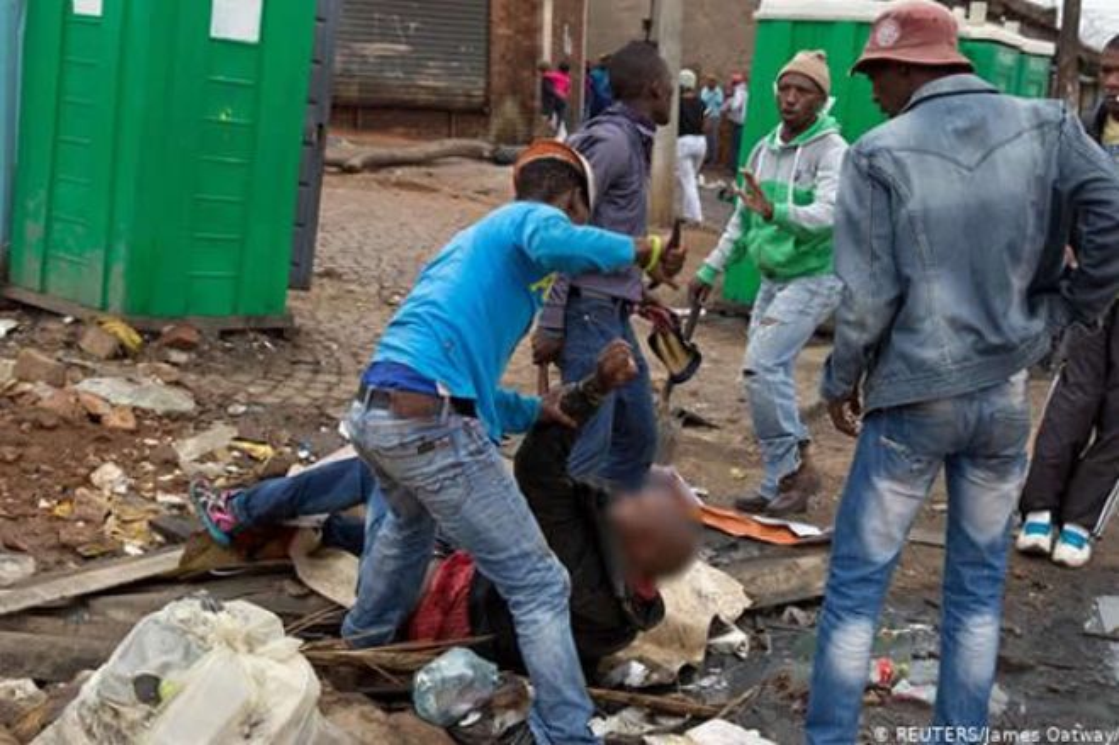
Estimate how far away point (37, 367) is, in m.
6.633
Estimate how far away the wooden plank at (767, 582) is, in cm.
537.5
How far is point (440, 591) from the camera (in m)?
4.359
